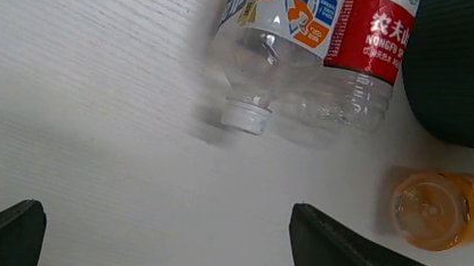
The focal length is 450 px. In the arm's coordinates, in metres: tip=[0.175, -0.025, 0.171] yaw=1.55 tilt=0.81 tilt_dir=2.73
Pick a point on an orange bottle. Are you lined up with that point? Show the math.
Orange bottle: at (443, 211)
Going straight down, the gripper lands at: (82, 153)
Gap right in the picture ~ 0.267 m
Gap up in the picture ~ -0.049 m
Picture right, in the arm's axes = (cos(yaw), sin(yaw)) = (cos(1.55), sin(1.55)) = (0.021, 1.000)
Picture up, in the arm's axes = (-sin(yaw), cos(yaw)) = (-1.000, 0.021)
Move = gap right * picture right + gap up * picture up = 0.267 * (0.021, 1.000) + (-0.049) * (-1.000, 0.021) = (0.055, 0.266) m
Target = tip + move = (0.175, -0.025) + (0.055, 0.266) = (0.230, 0.241) m
Distance to move = sqrt(0.055**2 + 0.266**2) = 0.272 m
Lined up (within 0.02 m)? 0.272 >= 0.02, so no
